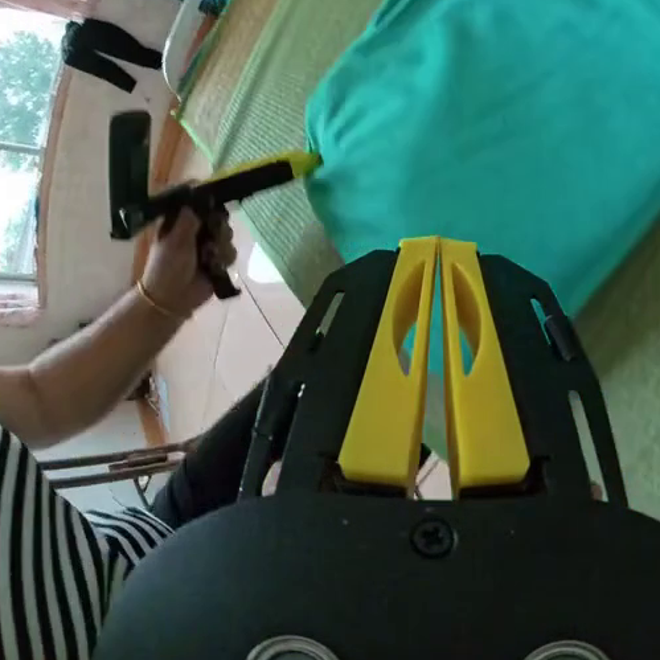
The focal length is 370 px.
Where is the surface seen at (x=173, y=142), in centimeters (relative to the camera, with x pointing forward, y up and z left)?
(283.6, 149.0, 141.5)

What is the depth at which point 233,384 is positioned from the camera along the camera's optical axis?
216.3 cm

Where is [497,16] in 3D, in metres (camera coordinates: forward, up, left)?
(0.192, 0.234, -0.114)

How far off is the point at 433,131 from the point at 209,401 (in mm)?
2491

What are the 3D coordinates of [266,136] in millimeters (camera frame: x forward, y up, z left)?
(482, 264, 101)

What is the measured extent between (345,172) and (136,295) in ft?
0.859

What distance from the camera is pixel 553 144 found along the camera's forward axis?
0.181 meters

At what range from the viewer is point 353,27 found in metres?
0.347

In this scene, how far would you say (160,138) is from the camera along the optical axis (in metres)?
2.785

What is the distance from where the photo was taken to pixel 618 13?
0.129 m

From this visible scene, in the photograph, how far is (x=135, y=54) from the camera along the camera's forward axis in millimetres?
2239

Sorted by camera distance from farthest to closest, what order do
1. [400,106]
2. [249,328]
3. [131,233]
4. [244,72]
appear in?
[249,328] > [244,72] > [131,233] > [400,106]

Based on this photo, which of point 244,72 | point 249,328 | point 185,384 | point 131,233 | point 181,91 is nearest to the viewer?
point 131,233

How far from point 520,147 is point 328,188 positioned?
177 mm

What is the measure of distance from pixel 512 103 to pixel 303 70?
33.6 centimetres

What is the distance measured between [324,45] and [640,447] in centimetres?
53.1

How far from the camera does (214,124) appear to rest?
63.1cm

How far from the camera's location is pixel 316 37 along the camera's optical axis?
0.402 meters

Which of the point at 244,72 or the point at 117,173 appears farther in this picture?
the point at 244,72

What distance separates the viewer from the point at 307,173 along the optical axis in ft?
1.133

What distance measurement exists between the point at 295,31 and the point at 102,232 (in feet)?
11.281
